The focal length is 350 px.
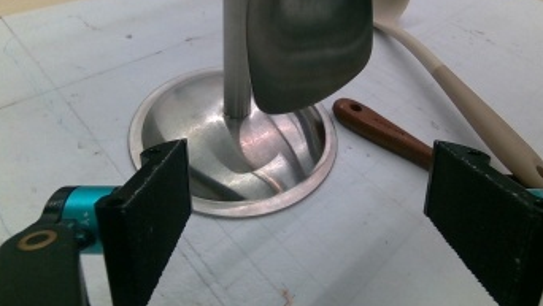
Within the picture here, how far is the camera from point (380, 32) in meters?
0.371

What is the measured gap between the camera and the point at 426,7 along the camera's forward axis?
428 mm

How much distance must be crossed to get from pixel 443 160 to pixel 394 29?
29.6cm

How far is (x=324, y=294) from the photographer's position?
0.604 feet

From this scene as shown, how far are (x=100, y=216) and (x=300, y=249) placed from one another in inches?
5.80

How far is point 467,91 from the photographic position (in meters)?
0.270

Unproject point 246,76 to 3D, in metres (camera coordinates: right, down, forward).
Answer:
(-0.015, -0.047, 0.214)

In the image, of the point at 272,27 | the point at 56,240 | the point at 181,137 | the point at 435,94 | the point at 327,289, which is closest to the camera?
the point at 56,240

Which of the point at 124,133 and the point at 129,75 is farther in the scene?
the point at 129,75

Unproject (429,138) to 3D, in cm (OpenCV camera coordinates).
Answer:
(12.5, -1.1, 27.0)

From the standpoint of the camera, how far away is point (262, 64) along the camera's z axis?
6.57 inches

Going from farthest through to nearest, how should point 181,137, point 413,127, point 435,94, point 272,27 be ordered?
1. point 435,94
2. point 413,127
3. point 181,137
4. point 272,27

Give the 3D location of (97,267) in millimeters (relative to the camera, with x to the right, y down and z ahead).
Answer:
(-91, 60, 182)

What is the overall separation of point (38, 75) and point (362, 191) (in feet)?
0.869

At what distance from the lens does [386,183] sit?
23.7cm

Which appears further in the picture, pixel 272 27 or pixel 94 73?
pixel 94 73

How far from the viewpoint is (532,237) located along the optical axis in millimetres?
65

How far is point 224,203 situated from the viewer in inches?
8.30

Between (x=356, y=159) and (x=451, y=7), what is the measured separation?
0.320 meters

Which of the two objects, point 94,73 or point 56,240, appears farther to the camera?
point 94,73

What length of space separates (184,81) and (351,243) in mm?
180

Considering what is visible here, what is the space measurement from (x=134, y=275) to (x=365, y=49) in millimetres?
164

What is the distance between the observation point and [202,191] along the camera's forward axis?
215 mm
